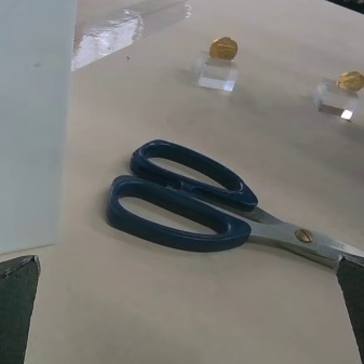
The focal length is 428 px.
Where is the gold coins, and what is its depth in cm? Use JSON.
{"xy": [224, 47], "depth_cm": 34.3}
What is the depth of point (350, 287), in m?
0.096
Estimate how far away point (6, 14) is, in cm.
12.4
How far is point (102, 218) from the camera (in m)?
0.208
